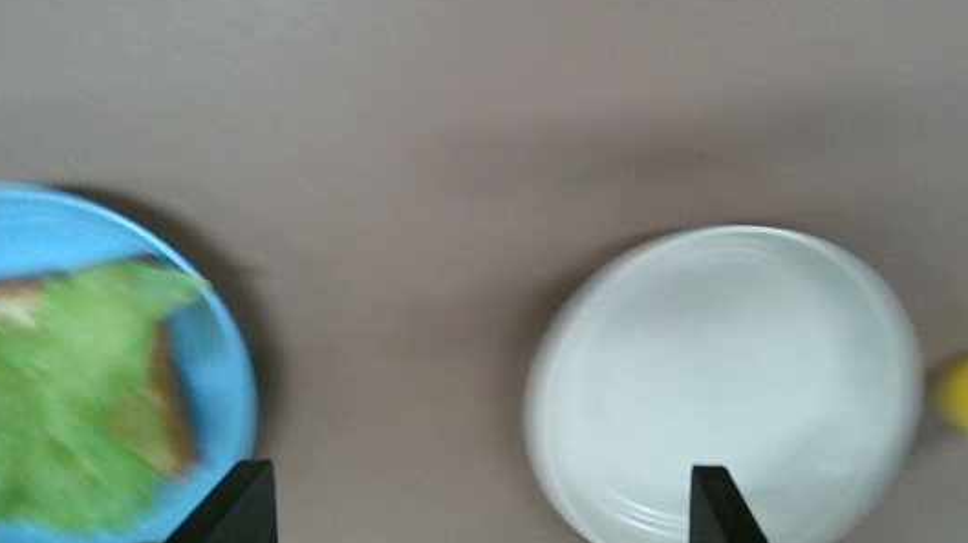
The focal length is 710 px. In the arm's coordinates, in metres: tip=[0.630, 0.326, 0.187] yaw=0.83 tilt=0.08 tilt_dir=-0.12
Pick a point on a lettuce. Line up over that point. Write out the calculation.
Lettuce: at (33, 390)
Going straight down, the gripper lands at: (493, 275)
Error right in the picture: about -0.201 m
Error up in the picture: about -0.036 m
Picture right, in the arm's axes = (cos(yaw), sin(yaw)) = (cos(0.83), sin(0.83)) = (0.675, 0.738)
Picture up, in the arm's axes = (-sin(yaw), cos(yaw)) = (-0.738, 0.675)
Move = error right * picture right + error up * picture up = -0.201 * (0.675, 0.738) + (-0.036) * (-0.738, 0.675) = (-0.109, -0.173) m
Goal = tip + move = (0.630, 0.326) + (-0.109, -0.173) = (0.521, 0.153) m
Distance to move = sqrt((-0.109)^2 + (-0.173)^2) = 0.204 m
Lined up before the move (within 0.02 m)? 0.204 >= 0.02, so no
